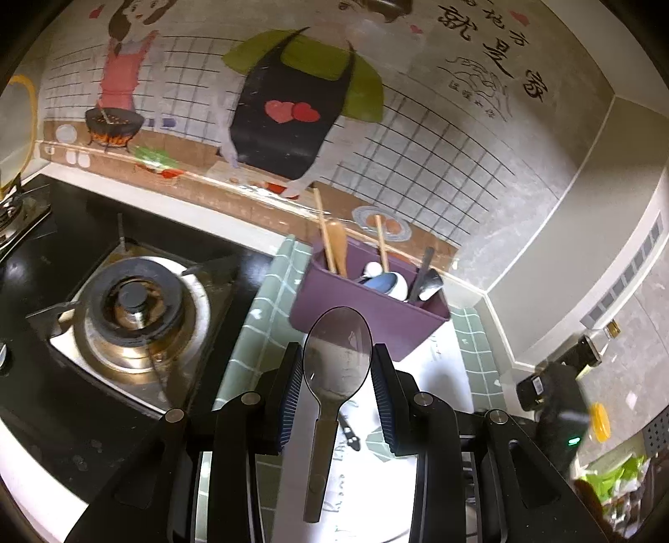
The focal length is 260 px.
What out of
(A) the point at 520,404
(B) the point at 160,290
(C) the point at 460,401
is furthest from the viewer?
(A) the point at 520,404

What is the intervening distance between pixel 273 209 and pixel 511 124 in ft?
1.471

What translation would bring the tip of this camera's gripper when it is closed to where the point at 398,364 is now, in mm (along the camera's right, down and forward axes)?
(91, 85, 223)

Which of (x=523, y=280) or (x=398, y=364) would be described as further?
(x=523, y=280)

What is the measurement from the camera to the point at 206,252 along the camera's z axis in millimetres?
341

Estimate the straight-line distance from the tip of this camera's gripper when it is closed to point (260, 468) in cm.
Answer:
16.6

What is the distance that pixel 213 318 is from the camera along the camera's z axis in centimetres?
27.1

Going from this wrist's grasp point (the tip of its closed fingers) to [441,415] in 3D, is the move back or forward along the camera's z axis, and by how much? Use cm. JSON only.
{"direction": "back", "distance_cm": 6.6}

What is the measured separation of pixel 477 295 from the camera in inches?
20.81

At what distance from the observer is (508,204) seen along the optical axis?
0.395 metres

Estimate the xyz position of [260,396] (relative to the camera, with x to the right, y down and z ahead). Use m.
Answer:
(-0.024, 0.037, 0.075)

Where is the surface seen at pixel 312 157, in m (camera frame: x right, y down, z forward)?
(-0.038, -0.199, 0.374)

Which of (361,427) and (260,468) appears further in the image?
(361,427)

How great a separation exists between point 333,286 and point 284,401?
202mm

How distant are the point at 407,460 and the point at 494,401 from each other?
0.751ft

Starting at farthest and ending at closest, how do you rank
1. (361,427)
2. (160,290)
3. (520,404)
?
(520,404)
(361,427)
(160,290)

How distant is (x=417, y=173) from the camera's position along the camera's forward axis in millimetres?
382

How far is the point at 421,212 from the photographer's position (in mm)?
428

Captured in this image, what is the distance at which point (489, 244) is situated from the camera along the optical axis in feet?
1.499

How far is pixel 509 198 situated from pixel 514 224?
6.3cm

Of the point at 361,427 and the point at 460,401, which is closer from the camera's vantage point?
the point at 361,427

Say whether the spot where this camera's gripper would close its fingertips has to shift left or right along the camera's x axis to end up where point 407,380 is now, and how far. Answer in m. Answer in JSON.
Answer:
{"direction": "right", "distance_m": 0.026}

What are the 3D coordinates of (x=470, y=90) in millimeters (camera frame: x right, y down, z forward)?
(208, -298, 273)

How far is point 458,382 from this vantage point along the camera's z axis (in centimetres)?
37.4

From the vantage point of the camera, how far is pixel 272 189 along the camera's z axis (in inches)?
16.27

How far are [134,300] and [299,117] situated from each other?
33.5cm

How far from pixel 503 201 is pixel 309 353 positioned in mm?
463
